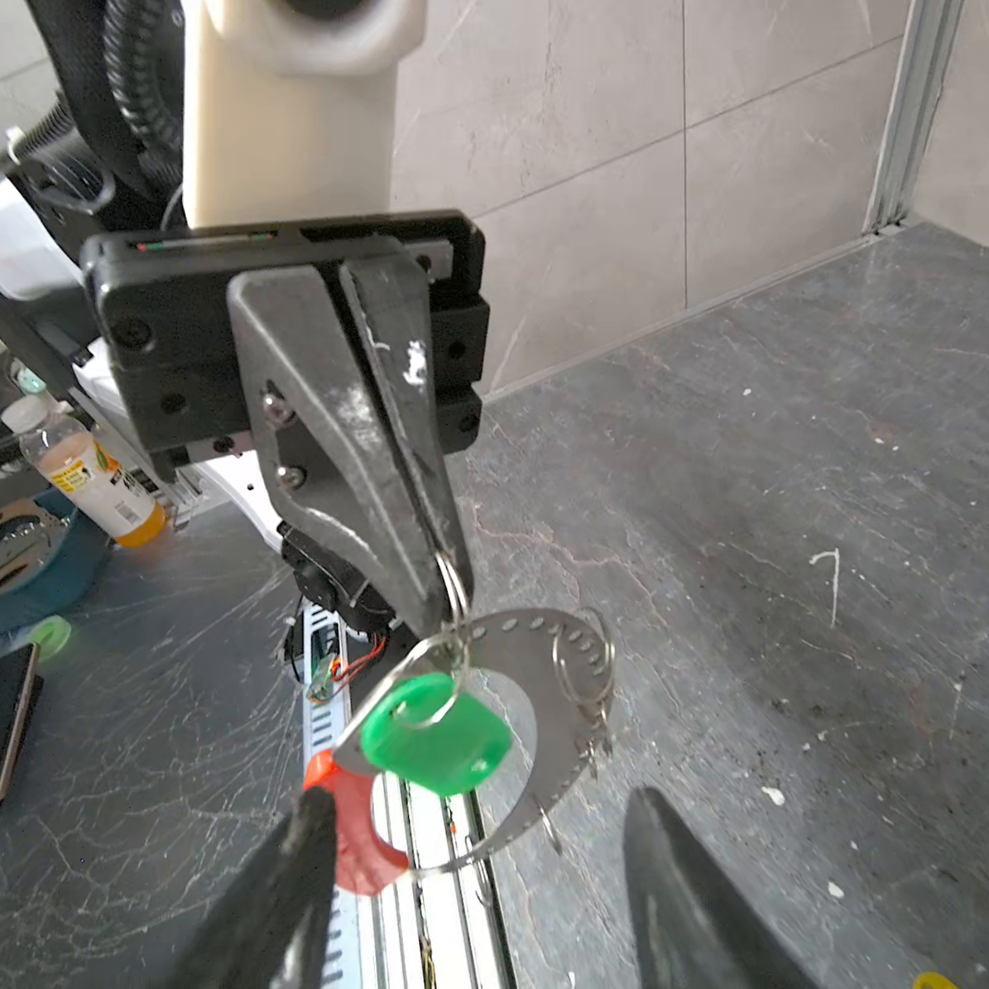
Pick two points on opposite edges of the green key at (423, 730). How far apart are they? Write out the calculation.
Physical size: about 2.8 cm
Edges: (384, 698), (485, 780)
Size in the image = sqrt((485 - 384)^2 + (780 - 698)^2) = 130 px
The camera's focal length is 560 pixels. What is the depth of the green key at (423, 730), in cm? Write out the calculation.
Distance from the camera = focal length * physical size / size in the image = 560 * 2.8 / 130 = 12.1 cm
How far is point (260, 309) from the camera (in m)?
0.122
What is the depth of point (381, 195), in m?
0.149
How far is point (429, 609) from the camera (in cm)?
10.9
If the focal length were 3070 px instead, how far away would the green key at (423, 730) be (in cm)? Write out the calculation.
Distance from the camera = focal length * physical size / size in the image = 3070 * 2.8 / 130 = 66.1 cm
